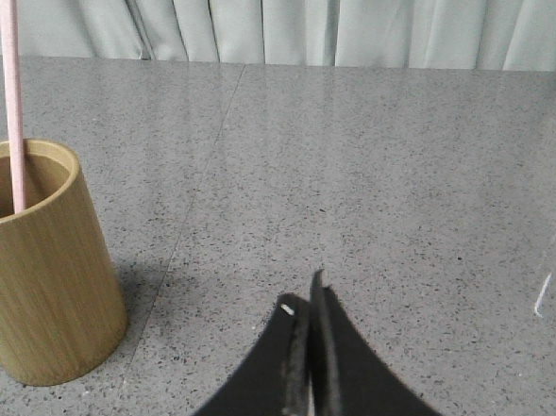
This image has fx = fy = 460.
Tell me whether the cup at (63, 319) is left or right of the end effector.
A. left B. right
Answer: A
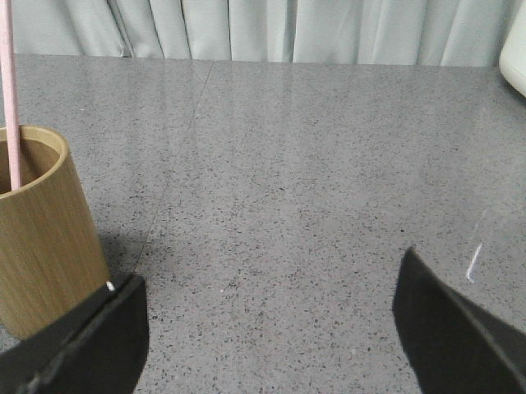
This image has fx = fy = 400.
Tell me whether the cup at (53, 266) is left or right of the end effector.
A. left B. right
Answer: A
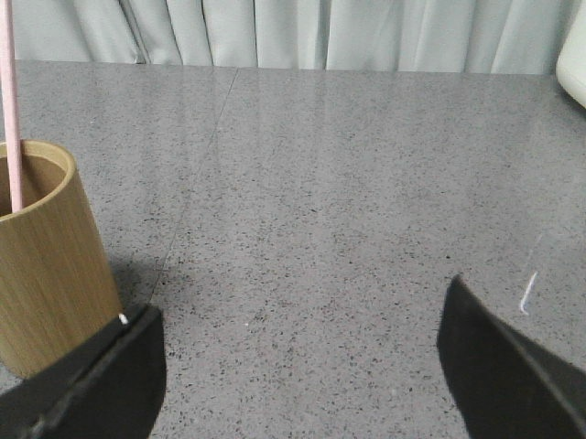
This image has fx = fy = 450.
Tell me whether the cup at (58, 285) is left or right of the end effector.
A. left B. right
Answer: A
